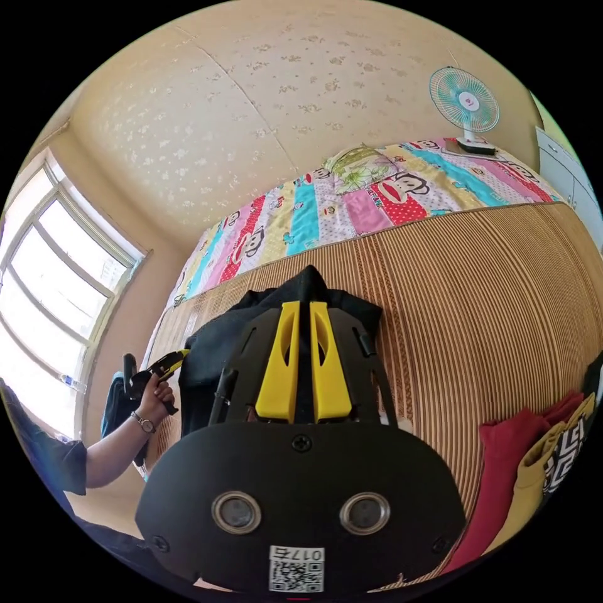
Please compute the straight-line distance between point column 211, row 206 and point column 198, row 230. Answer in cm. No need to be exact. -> 35 centimetres
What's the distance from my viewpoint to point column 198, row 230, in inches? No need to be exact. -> 59 inches
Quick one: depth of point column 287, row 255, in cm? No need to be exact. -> 62 centimetres
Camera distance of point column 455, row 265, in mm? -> 313 millimetres
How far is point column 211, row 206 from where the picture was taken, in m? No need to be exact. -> 1.30 metres
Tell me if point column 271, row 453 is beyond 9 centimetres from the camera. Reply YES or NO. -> NO
